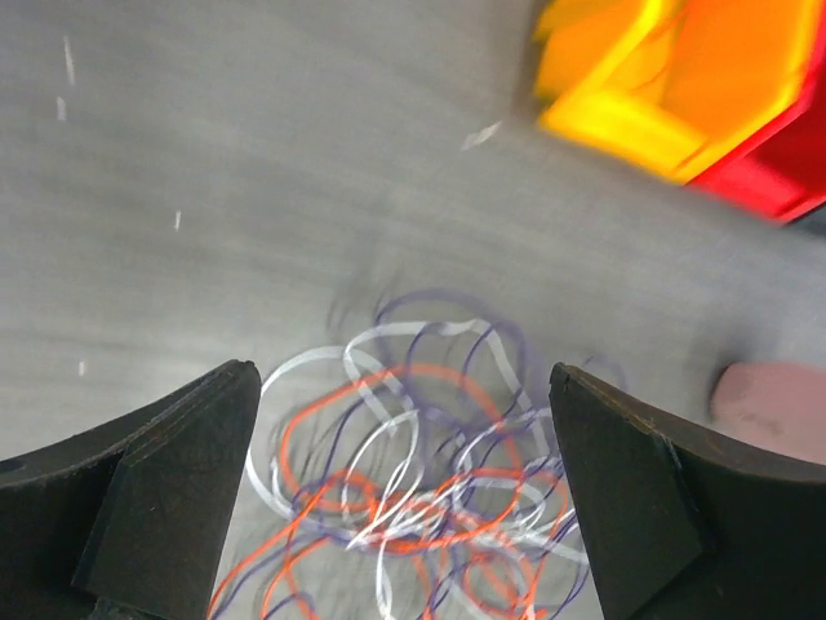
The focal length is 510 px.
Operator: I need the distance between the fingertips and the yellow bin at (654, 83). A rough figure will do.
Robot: 11 inches.
